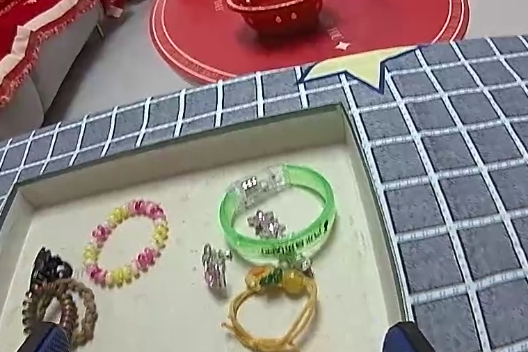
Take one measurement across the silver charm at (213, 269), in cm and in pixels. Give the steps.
True size ≈ 2.7 cm
Opposite edges: (210, 290), (218, 248)
Apparent size = √((218 - 210)² + (290 - 248)²) = 43 px
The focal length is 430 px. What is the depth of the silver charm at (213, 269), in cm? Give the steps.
Distance from the camera = focal length · true size / apparent size = 430 · 2.7 / 43 = 27.0 cm
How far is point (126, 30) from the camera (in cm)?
208.9
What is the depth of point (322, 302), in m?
0.234
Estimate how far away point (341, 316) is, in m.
0.225
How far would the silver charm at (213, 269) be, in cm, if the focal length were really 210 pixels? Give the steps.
Distance from the camera = focal length · true size / apparent size = 210 · 2.7 / 43 = 13.2 cm
